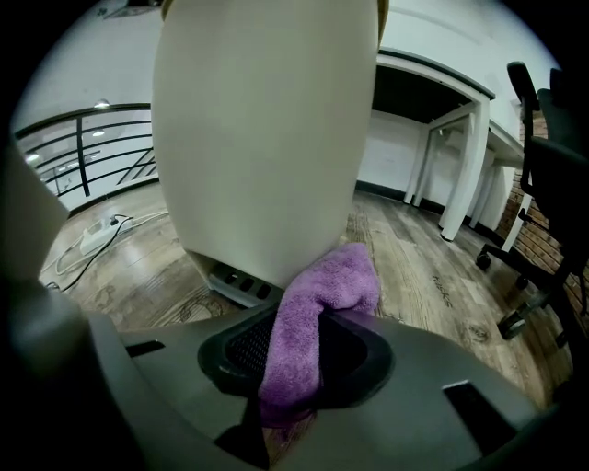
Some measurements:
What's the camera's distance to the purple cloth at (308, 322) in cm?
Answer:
8.0
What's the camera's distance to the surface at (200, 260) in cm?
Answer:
16.5
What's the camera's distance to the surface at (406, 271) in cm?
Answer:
26.7
